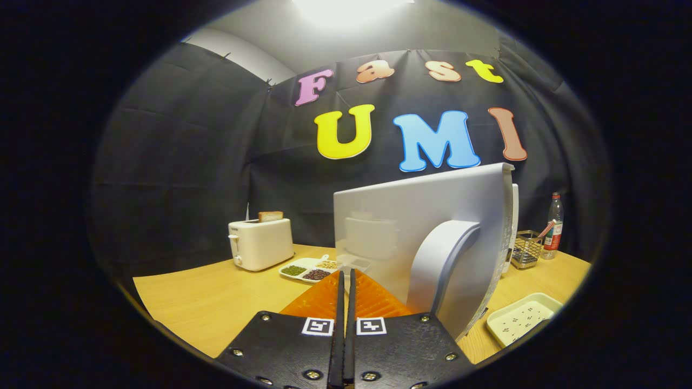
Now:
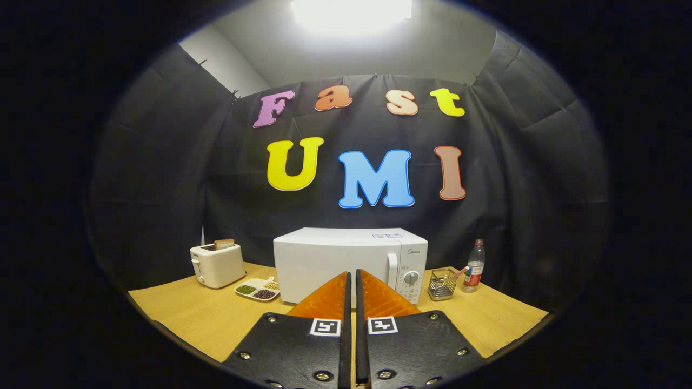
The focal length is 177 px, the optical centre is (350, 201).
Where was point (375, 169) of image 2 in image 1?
[434, 130]
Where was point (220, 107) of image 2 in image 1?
[256, 93]
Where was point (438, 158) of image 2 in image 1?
[494, 118]
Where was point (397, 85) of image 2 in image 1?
[432, 57]
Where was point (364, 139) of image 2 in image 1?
[415, 104]
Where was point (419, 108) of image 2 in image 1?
[461, 76]
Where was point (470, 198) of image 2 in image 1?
[531, 159]
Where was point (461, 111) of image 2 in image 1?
[500, 78]
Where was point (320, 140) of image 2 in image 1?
[370, 107]
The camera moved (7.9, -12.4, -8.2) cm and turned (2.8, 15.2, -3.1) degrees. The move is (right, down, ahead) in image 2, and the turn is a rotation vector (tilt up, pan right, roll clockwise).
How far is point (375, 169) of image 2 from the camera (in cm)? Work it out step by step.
Match in image 1: (434, 130)
Lens distortion: too large to triangulate
Estimated depth ≈ 79.9 cm
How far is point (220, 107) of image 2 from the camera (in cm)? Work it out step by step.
Match in image 1: (256, 93)
Lens distortion: too large to triangulate
Estimated depth ≈ 82.6 cm
